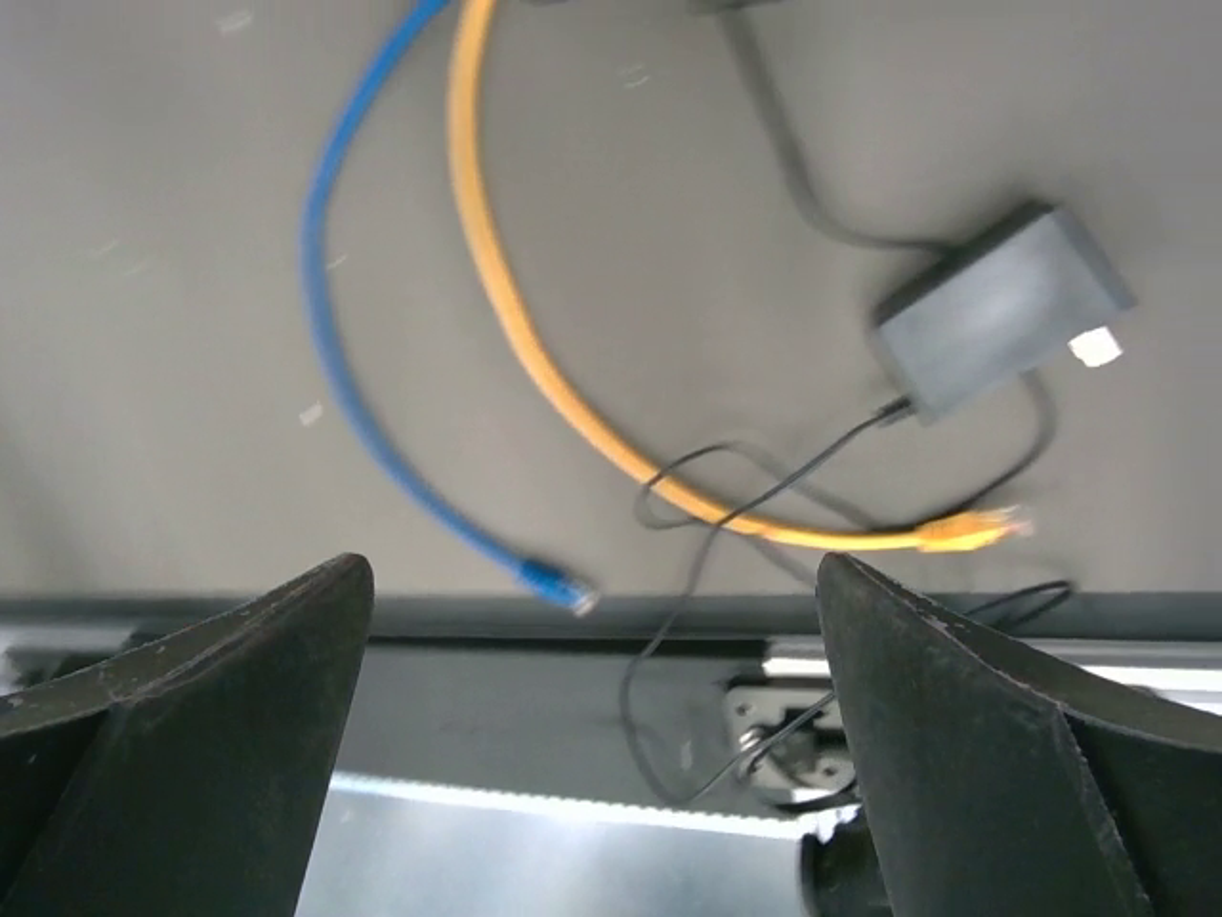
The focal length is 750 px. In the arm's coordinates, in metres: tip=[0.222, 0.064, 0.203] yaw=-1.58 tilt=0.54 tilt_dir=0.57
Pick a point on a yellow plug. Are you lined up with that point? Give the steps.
Yellow plug: pixel (974, 530)
Where the gripper would land: (739, 333)
Gap right in the picture ≈ 0.106 m
Gap up in the picture ≈ -0.069 m
Picture right, in the arm's axes = (cos(yaw), sin(yaw)) = (cos(-1.58), sin(-1.58)) = (-0.009, -1.000)
Picture up, in the arm's axes = (-sin(yaw), cos(yaw)) = (1.000, -0.009)
Move = gap right × picture right + gap up × picture up = 0.106 × (-0.009, -1.000) + (-0.069) × (1.000, -0.009) = (-0.070, -0.105) m
Target = tip + move = (0.222, 0.064) + (-0.070, -0.105) = (0.152, -0.041) m
Distance to move = √((-0.070)² + (-0.105)²) = 0.126 m
Lined up (within 0.02 m)? 0.126 ≥ 0.02, so no
